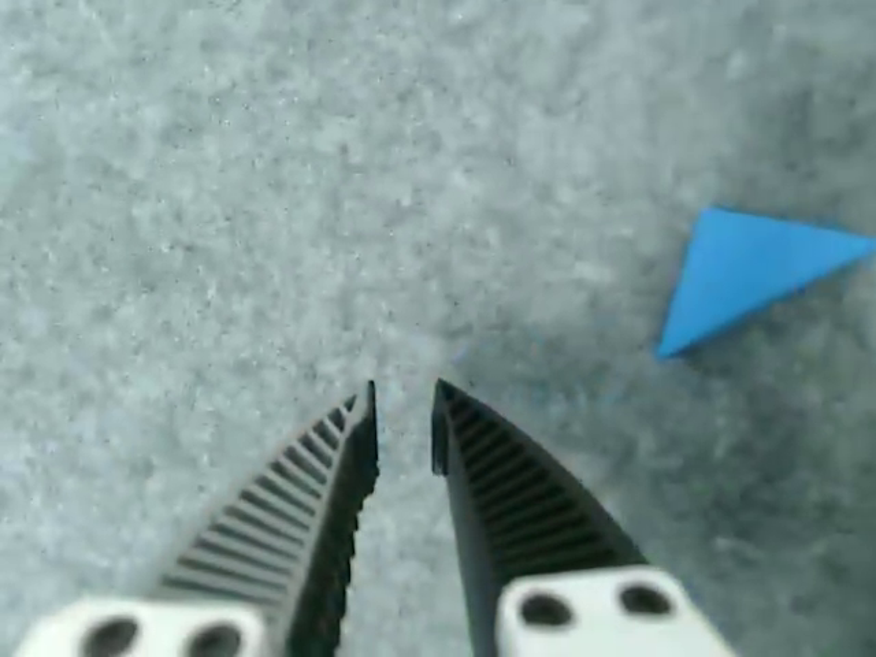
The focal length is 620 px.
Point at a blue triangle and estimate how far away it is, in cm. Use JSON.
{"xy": [746, 267], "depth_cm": 12.7}
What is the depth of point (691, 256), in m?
0.129
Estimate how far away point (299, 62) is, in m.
0.157
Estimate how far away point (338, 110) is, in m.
0.153
